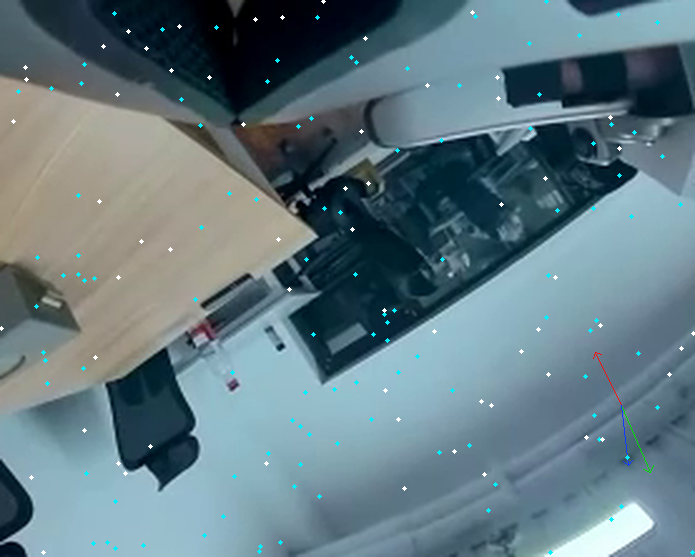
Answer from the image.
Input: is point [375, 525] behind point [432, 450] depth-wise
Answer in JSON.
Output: {"value": false}
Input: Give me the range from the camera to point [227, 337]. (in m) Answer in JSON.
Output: {"value_m": 2.03}
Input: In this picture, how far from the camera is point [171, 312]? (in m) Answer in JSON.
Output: {"value_m": 0.79}
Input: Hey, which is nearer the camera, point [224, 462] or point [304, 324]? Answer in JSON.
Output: {"value": "point [224, 462]"}
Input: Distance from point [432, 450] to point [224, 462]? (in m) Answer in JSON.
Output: {"value_m": 1.56}
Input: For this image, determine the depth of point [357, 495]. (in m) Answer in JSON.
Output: {"value_m": 2.79}
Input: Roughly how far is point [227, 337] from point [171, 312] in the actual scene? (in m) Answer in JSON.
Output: {"value_m": 1.29}
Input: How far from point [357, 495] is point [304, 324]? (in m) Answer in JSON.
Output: {"value_m": 1.44}
